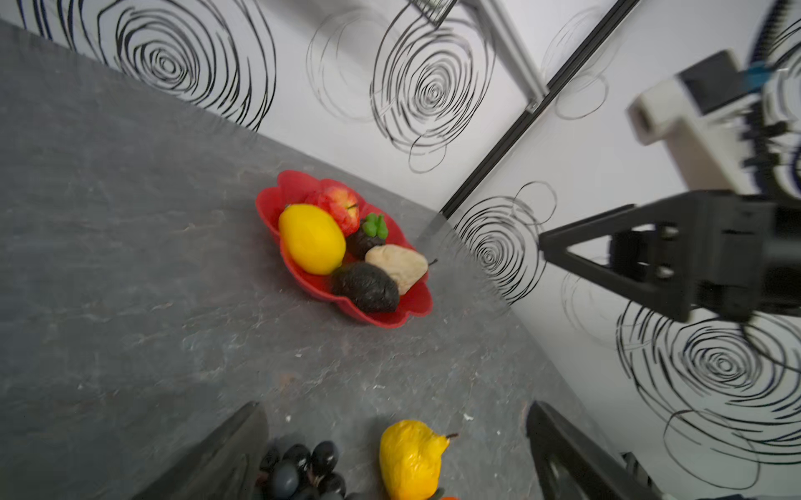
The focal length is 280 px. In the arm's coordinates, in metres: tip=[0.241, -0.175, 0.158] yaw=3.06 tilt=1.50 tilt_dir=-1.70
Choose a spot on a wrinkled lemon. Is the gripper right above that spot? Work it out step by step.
Wrinkled lemon: at (313, 236)
Where the gripper would land: below the image
Error right in the image ≈ -0.040 m
Error up in the image ≈ 0.219 m
Image right, in the arm's axes = (cos(yaw), sin(yaw)) = (cos(3.06), sin(3.06)) = (-0.997, 0.082)
Image up, in the arm's axes = (-sin(yaw), cos(yaw)) = (-0.082, -0.997)
Move = error right · image right + error up · image up = -0.040 · (-0.997, 0.082) + 0.219 · (-0.082, -0.997) = (0.022, -0.222) m
Goal = tip + move = (0.241, -0.175) + (0.022, -0.222) = (0.263, -0.397) m
Distance to move = √(0.022² + (-0.222)²) = 0.223 m
Lined up (within 0.02 m)? 0.223 ≥ 0.02, so no
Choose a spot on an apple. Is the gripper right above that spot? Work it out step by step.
Apple: at (338, 200)
Where the gripper would land: below the image
Error right in the image ≈ -0.033 m
Error up in the image ≈ 0.286 m
Image right, in the arm's axes = (cos(yaw), sin(yaw)) = (cos(3.06), sin(3.06)) = (-0.997, 0.082)
Image up, in the arm's axes = (-sin(yaw), cos(yaw)) = (-0.082, -0.997)
Move = error right · image right + error up · image up = -0.033 · (-0.997, 0.082) + 0.286 · (-0.082, -0.997) = (0.009, -0.288) m
Goal = tip + move = (0.241, -0.175) + (0.009, -0.288) = (0.250, -0.463) m
Distance to move = √(0.009² + (-0.288)²) = 0.288 m
Lined up (within 0.02 m)? 0.288 ≥ 0.02, so no
